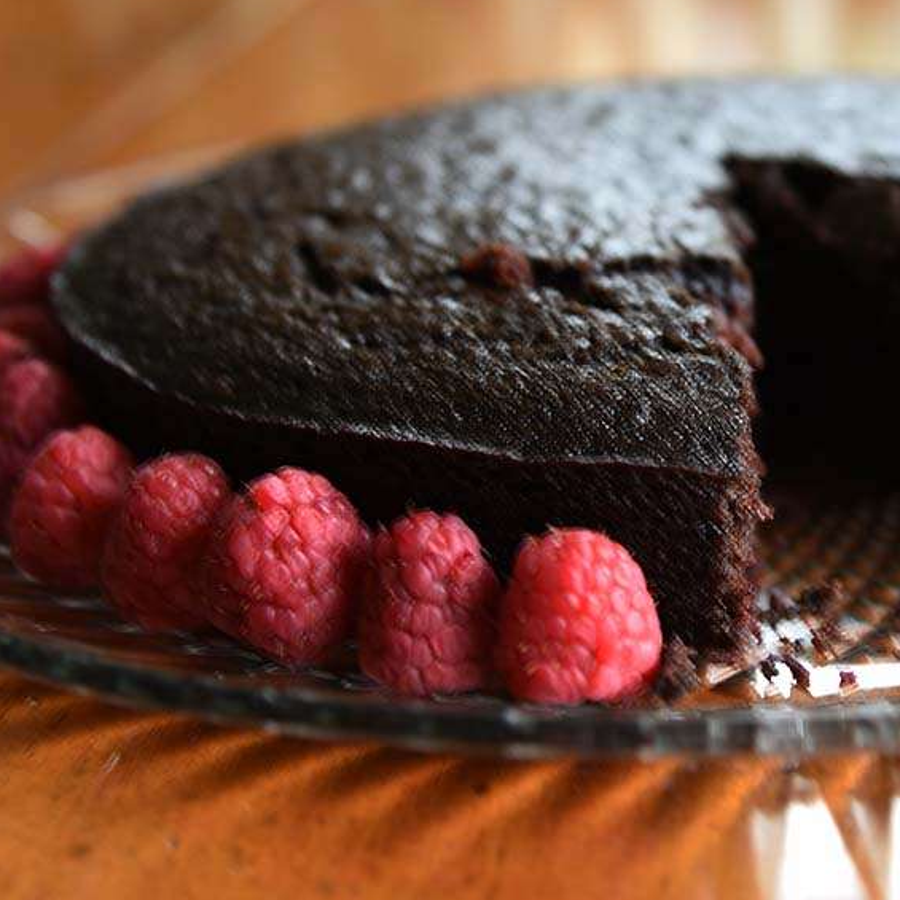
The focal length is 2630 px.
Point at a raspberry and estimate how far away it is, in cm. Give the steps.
Position in the image: (287, 566)
Endpoints: (281, 661), (293, 469)
Span in pixels = sqrt((293 - 281)**2 + (661 - 469)**2) = 192 px
Physical span ~ 2.6 cm
Distance = focal length * physical span / span in pixels = 2630 * 2.6 / 192 = 35.6 cm
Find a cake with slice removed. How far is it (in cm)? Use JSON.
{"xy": [714, 274], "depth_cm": 41.3}
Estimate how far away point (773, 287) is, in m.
0.461
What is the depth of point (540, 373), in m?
0.378
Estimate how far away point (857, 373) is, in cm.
46.2
